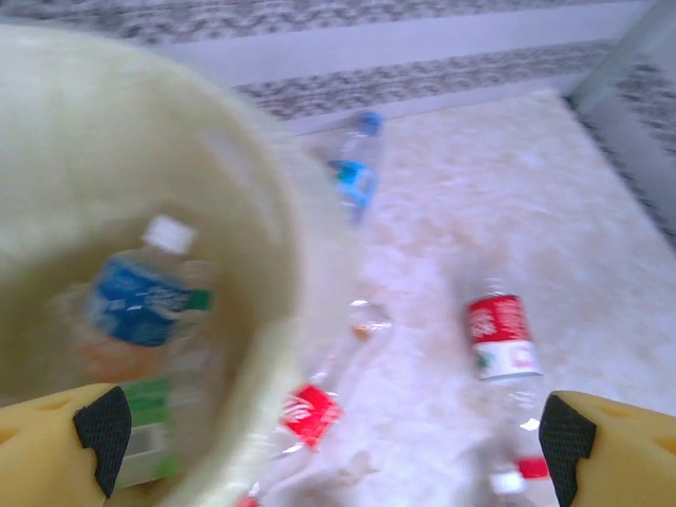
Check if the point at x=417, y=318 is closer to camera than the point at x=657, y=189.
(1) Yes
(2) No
1
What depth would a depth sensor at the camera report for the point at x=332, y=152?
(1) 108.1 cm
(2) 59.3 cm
2
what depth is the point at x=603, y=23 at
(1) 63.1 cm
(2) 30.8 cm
1
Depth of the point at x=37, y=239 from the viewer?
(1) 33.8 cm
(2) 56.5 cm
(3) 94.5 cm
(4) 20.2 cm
1
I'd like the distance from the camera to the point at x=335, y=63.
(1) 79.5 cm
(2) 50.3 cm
2
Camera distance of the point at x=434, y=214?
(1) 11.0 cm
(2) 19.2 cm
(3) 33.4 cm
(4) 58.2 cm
4
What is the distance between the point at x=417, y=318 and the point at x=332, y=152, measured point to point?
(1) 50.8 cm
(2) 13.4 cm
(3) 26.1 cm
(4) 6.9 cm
3
